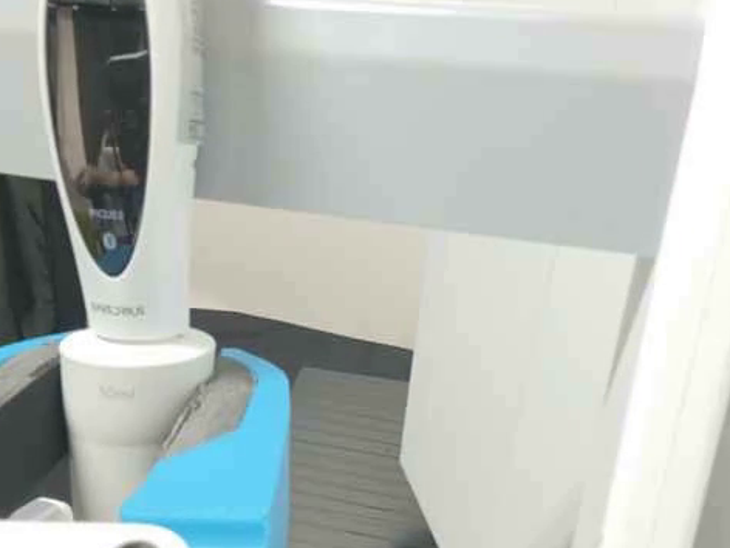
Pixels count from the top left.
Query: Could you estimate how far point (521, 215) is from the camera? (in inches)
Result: 6.4 in
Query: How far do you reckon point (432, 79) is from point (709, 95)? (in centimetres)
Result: 5.8 cm
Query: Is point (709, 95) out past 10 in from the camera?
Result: no
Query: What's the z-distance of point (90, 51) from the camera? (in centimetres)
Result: 10.5 cm
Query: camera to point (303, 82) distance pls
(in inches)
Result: 6.5 in
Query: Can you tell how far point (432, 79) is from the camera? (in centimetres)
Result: 15.8 cm
